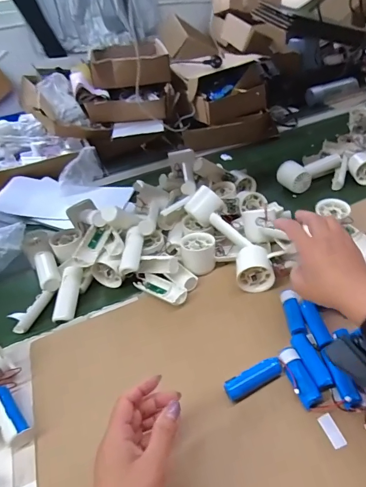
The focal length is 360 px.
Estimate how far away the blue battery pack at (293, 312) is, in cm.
50.4
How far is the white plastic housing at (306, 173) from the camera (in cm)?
79.8
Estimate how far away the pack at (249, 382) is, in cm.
44.0
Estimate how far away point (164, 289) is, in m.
0.562
